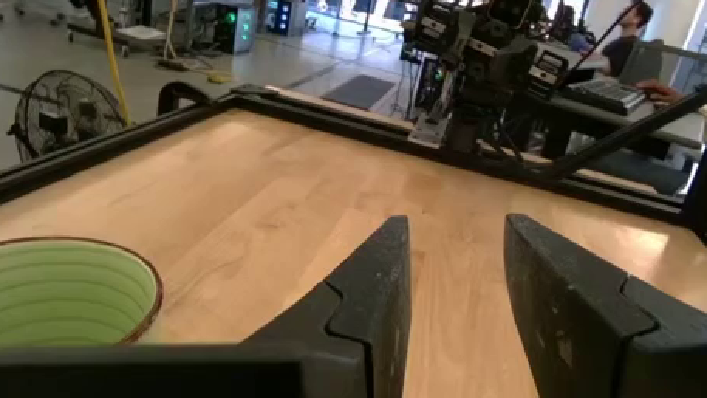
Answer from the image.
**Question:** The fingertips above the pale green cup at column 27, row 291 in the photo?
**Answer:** Yes.

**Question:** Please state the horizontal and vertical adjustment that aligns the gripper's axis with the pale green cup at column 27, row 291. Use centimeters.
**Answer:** Left by 17.5 centimeters / down by 7.8 centimeters.

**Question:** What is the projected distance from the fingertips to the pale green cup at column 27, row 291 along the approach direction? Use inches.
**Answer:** Approx. 3.2 inches.

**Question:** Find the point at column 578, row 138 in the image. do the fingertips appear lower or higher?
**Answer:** Lower.

